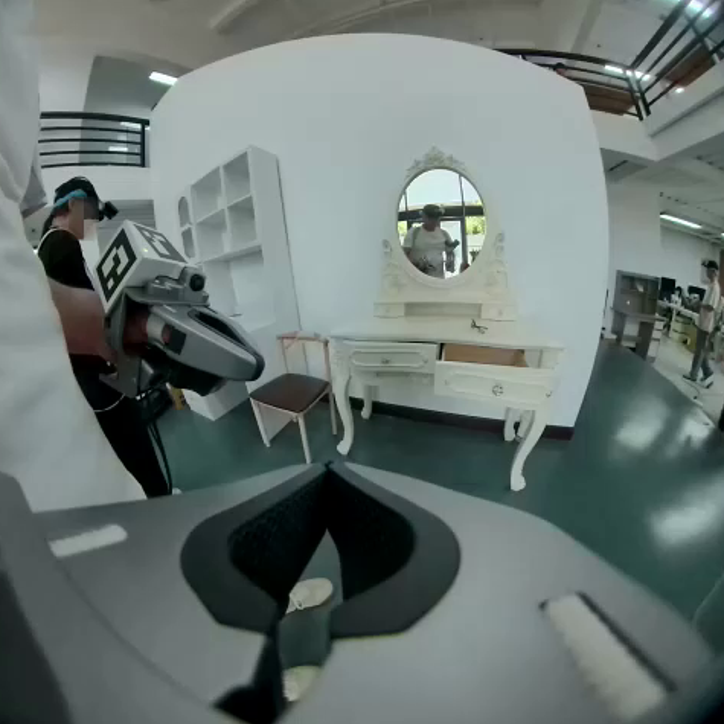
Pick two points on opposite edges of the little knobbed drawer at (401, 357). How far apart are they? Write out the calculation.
Actual span ≈ 36.4 cm
Endpoints: (349, 356), (436, 359)
Apparent span = sqrt((436 - 349)^2 + (359 - 356)^2) = 87 px
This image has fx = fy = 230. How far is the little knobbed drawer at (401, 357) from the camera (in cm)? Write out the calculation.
Distance from the camera = focal length * actual span / apparent span = 230 * 36.4 / 87 = 96.2 cm
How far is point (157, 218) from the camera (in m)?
2.262
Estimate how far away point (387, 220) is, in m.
1.125
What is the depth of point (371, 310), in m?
1.390
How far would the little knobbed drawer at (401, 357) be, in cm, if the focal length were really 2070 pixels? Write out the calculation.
Distance from the camera = focal length * actual span / apparent span = 2070 * 36.4 / 87 = 866.1 cm
